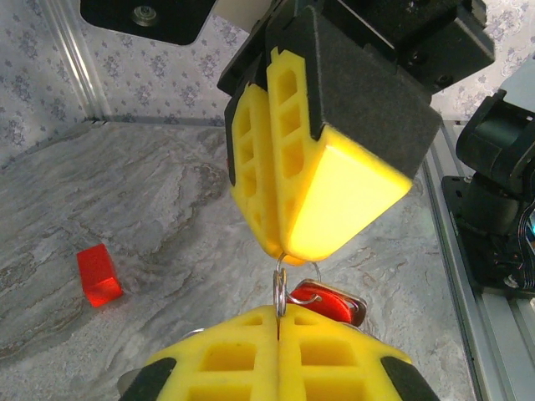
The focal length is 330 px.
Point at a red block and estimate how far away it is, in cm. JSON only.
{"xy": [101, 286], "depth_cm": 32.3}
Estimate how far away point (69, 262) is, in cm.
38.5
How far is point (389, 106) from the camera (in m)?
0.097
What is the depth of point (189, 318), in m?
0.317
